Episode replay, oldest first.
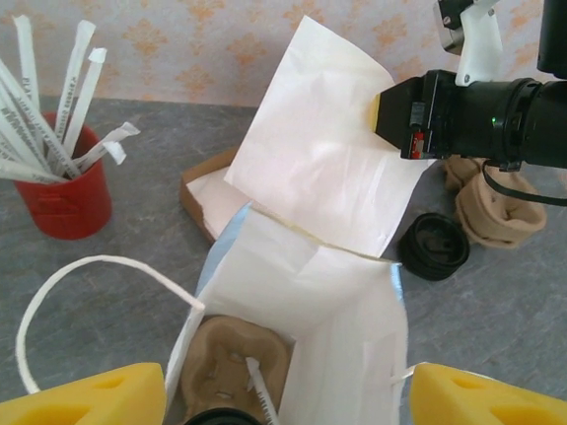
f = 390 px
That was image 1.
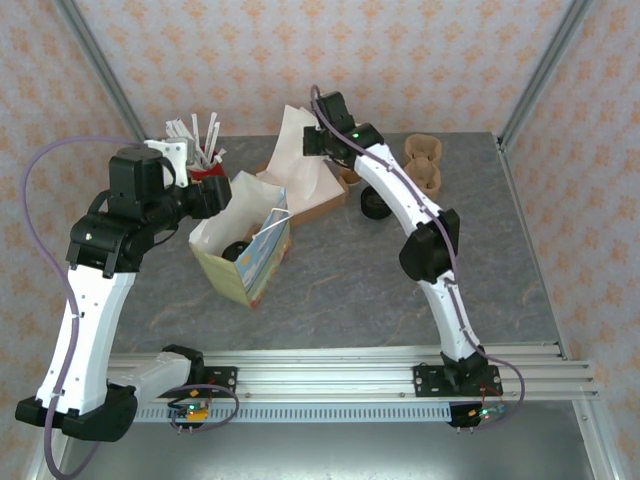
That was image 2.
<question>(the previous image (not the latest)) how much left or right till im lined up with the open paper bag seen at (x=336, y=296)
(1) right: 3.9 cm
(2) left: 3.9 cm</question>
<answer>1</answer>
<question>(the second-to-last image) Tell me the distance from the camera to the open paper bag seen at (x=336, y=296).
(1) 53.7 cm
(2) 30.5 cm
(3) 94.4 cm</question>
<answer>2</answer>
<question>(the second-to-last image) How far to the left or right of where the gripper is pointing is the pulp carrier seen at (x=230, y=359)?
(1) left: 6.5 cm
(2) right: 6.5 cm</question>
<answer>1</answer>
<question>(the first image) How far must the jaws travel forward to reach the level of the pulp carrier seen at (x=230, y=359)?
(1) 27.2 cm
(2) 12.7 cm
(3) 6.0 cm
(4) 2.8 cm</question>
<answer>1</answer>
